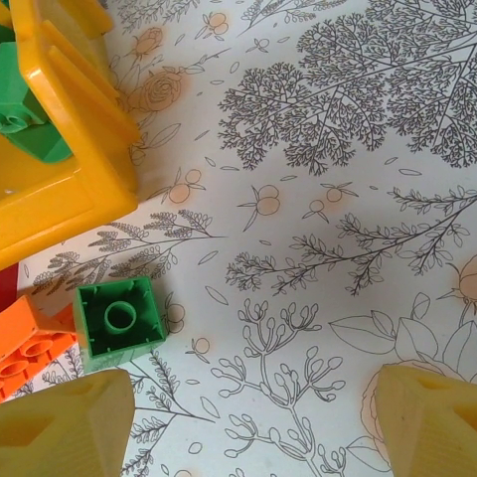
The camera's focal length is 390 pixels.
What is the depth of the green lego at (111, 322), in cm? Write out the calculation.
Physical span ≈ 3.4 cm
Endpoints: (77, 330), (158, 313)
Apparent span = √((158 − 77)² + (330 − 313)²) = 83 px
Depth = focal length × physical span ÷ apparent span = 390 × 3.4 ÷ 83 = 16.0 cm
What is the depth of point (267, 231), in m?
0.178
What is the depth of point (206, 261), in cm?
18.3
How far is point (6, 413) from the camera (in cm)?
7.0
